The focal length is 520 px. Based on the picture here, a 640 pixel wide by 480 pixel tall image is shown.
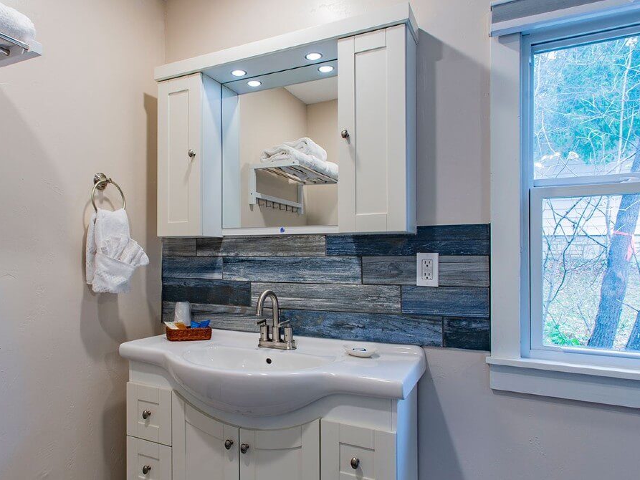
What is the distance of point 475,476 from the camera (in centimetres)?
159

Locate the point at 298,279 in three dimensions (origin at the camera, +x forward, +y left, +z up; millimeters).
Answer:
(1811, 81, -137)

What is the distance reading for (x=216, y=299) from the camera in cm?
196

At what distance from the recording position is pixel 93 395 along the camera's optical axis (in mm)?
1725

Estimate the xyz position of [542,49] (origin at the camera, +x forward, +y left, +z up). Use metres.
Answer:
(1.59, -0.64, 0.55)

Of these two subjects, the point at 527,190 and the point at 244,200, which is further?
the point at 244,200

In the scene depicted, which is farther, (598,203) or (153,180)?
(153,180)

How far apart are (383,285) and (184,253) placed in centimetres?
81

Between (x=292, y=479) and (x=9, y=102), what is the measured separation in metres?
1.33

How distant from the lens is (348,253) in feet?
5.71

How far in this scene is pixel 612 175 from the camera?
1519 mm

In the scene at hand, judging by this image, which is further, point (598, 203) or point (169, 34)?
point (169, 34)

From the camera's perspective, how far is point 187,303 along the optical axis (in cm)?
196

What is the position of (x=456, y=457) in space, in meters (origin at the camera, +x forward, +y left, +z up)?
(1.61, -0.40, -0.65)

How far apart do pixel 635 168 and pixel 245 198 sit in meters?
1.17

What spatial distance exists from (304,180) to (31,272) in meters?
0.92

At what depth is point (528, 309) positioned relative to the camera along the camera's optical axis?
1.58 meters

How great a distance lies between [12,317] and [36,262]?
0.18m

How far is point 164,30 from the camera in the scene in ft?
6.85

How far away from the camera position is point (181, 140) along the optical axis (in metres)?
1.86

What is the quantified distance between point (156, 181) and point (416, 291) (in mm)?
1082
